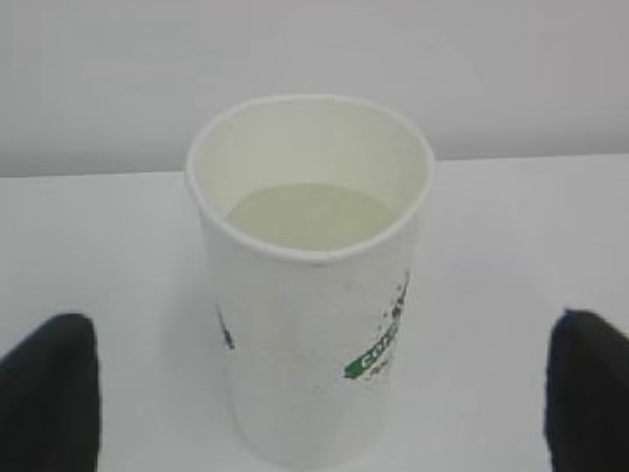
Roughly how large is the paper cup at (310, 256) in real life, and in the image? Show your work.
True size ≈ 13.2 cm
Opposite edges: (310, 96), (310, 467)
Size in the image = 467 − 96 = 371 px
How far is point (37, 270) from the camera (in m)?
0.41
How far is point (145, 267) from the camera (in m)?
0.41
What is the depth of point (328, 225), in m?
0.29
